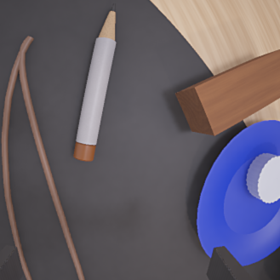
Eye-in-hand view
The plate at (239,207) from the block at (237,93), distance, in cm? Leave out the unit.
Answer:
12.5
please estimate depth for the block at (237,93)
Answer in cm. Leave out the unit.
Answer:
15.1
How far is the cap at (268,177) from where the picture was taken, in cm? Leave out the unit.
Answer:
18.7
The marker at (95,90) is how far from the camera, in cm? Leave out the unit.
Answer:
16.1
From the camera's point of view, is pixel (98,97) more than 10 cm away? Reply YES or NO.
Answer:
YES
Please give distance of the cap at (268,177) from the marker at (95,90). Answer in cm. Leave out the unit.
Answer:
17.9
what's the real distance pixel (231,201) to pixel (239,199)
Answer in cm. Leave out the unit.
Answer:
1.0
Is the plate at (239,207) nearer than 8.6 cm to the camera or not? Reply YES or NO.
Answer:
NO
